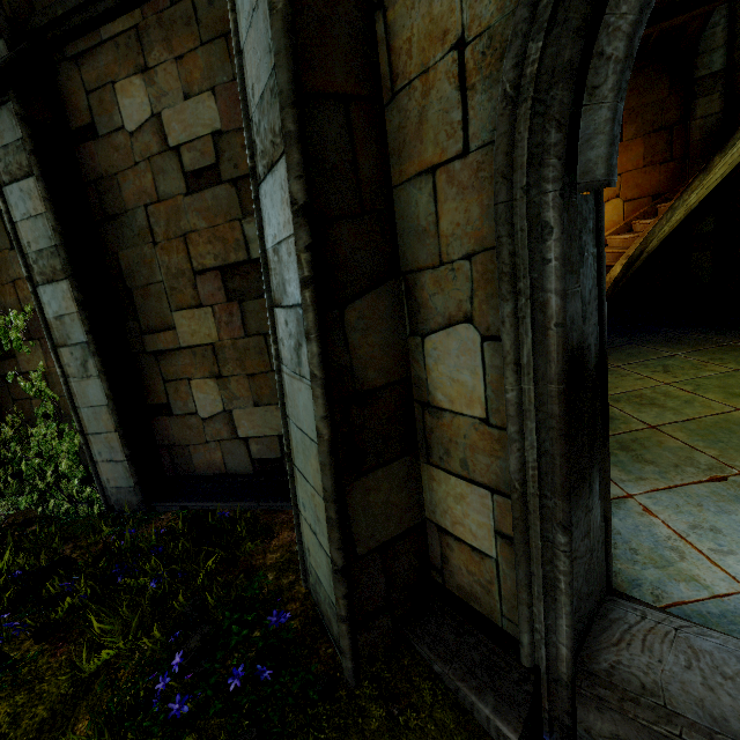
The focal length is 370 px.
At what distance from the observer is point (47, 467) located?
542 cm

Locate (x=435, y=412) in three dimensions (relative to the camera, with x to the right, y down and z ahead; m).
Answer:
(0.41, 0.27, 2.34)

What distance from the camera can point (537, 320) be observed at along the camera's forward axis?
1639 mm

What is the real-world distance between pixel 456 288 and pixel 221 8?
4129 mm

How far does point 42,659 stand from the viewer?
298 cm

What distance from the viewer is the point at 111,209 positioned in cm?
458

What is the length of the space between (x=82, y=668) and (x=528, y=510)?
11.2 feet

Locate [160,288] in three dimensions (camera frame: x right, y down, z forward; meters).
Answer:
(-2.63, -1.02, 4.63)

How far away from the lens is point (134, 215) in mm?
4508

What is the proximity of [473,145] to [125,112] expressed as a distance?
15.0 ft

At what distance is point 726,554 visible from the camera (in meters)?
2.83

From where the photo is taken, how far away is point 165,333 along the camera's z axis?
4754 millimetres

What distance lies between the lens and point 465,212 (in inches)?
71.7

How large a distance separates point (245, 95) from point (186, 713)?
389 cm

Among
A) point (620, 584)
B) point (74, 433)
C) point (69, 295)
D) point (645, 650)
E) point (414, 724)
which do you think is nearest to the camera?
point (645, 650)

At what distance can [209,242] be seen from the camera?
14.1 feet

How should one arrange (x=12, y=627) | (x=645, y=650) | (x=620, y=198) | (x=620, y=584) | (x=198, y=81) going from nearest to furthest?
(x=645, y=650)
(x=620, y=584)
(x=12, y=627)
(x=198, y=81)
(x=620, y=198)

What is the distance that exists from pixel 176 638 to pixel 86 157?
5.32m

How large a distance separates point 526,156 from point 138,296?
4.87 meters

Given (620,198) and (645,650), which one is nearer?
(645,650)

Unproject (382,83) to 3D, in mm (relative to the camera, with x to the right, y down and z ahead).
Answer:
(67, -1591, 2057)

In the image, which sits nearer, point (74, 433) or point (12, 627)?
point (12, 627)

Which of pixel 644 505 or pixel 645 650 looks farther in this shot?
pixel 644 505
